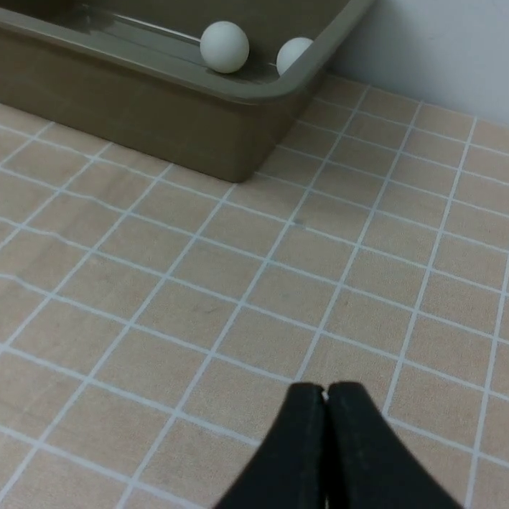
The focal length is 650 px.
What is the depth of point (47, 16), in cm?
57.0
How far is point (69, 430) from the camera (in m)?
0.30
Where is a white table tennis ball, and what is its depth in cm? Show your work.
Position in the image: (224, 41)
Endpoints: (199, 47), (248, 47)
Span in pixels = 248 - 199 = 49 px
Real span ≈ 4.0 cm
Distance = focal length × real span / span in pixels = 650 × 4.0 / 49 = 53.1 cm
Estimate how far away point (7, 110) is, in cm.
47.7
